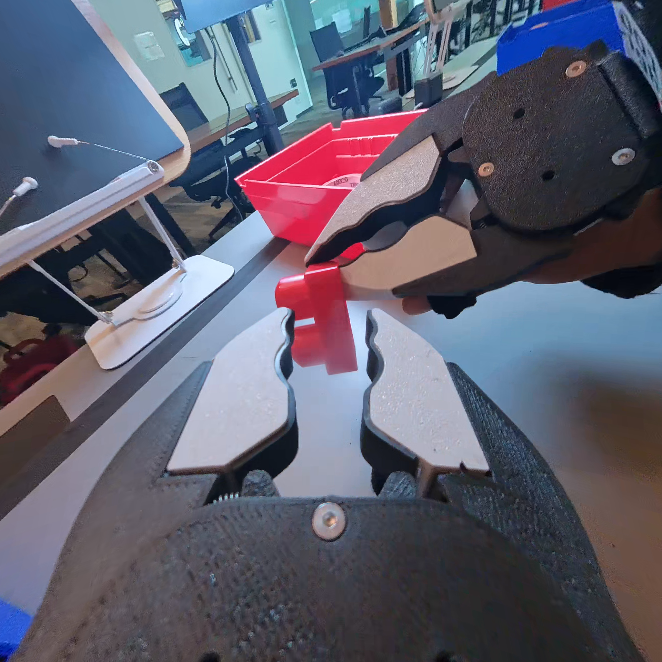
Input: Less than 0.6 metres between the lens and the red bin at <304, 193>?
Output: yes
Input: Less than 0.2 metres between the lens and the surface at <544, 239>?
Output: yes
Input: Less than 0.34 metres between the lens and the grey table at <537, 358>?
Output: yes
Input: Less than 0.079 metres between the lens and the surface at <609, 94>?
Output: no
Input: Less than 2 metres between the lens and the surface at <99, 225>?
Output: yes
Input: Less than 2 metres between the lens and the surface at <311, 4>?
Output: no
